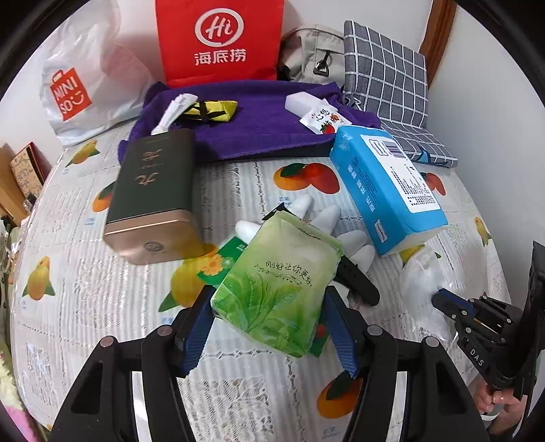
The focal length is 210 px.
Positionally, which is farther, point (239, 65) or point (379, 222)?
point (239, 65)

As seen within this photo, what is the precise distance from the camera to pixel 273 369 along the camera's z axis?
0.479ft

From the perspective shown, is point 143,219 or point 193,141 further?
point 193,141

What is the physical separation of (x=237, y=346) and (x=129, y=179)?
170 mm

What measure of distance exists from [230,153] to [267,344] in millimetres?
206

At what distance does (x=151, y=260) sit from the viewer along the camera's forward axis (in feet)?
0.570

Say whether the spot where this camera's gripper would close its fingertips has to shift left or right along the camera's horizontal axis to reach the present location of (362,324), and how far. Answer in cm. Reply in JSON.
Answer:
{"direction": "right", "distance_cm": 4.1}

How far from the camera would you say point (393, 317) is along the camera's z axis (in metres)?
0.173

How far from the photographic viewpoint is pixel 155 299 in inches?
6.43

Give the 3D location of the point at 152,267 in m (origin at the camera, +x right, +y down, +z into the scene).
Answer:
(-0.113, 0.030, 0.178)

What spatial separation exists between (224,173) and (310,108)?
187 mm

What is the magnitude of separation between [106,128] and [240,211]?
34.1 cm

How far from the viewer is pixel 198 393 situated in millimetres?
128

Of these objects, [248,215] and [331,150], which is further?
[331,150]

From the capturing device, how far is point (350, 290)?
18.1 centimetres

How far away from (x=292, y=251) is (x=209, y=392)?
5.29 inches

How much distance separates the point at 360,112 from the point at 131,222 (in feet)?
1.214

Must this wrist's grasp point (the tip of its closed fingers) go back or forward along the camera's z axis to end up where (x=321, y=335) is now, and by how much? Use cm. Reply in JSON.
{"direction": "forward", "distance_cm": 2.6}

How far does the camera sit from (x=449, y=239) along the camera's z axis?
0.755ft

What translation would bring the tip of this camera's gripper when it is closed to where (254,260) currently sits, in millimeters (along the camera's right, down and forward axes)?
(-8, -22, -18)

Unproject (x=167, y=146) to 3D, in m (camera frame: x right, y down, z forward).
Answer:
(-0.098, -0.086, 0.170)

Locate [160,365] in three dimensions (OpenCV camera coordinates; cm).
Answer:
(-3.7, 4.4, 5.5)

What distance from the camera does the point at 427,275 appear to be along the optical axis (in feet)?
0.647

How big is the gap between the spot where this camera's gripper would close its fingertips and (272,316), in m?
0.031

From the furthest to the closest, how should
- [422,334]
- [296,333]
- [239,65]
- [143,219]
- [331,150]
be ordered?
1. [239,65]
2. [331,150]
3. [422,334]
4. [143,219]
5. [296,333]

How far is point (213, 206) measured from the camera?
0.217 metres

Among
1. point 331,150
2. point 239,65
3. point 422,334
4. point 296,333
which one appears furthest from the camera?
point 239,65
